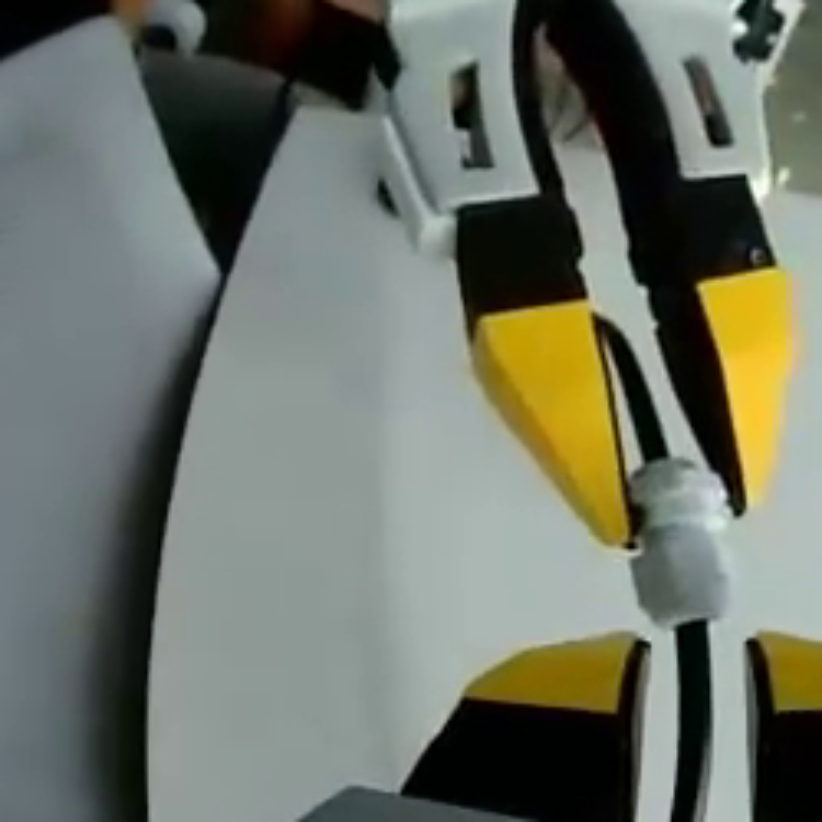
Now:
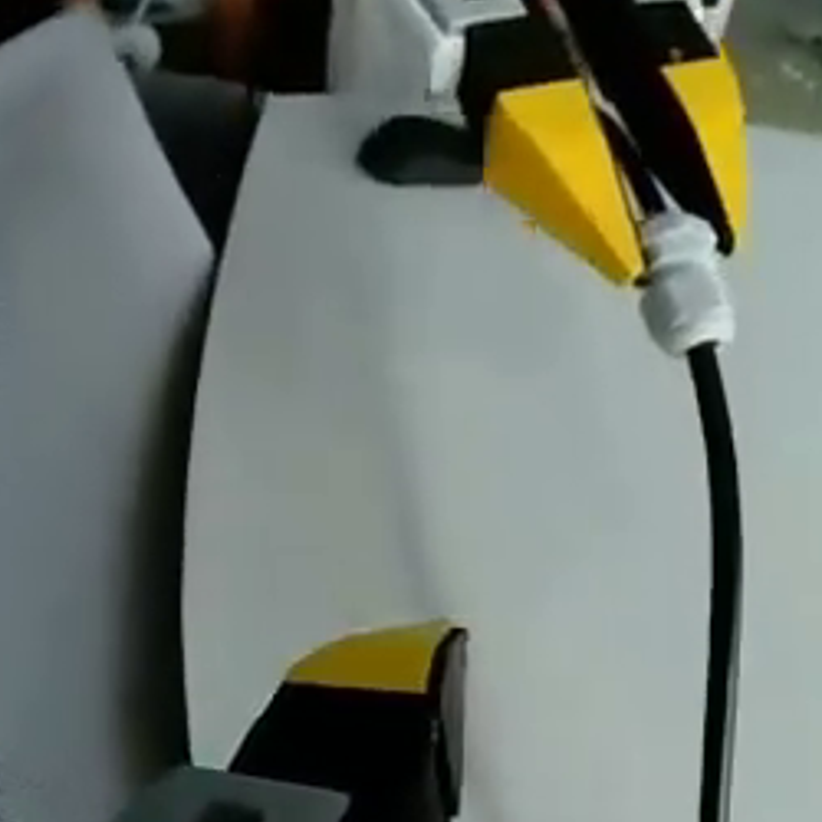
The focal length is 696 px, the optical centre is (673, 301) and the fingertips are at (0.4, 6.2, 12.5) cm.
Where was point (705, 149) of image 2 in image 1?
[730, 396]
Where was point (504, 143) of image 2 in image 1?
[488, 368]
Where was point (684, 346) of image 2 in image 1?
[674, 623]
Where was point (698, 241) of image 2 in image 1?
[703, 502]
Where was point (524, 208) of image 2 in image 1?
[508, 424]
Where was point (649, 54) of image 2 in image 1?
[688, 257]
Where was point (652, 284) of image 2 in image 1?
[644, 548]
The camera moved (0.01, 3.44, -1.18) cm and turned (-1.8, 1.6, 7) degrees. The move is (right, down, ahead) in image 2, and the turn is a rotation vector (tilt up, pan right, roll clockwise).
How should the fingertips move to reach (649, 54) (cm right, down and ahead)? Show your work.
In image 1: (688, 257)
Lens distortion: too large to triangulate
Estimated depth ~ 16.4 cm
Right of the camera ~ -0.6 cm
Down from the camera ~ -6.1 cm
Offset = (right, down, depth) - fingertips = (-0.6, -6.1, 16.4) - (0.4, 6.2, 12.5) = (-1.0, -12.3, 3.9) cm
Is that point where the fingertips would close? no
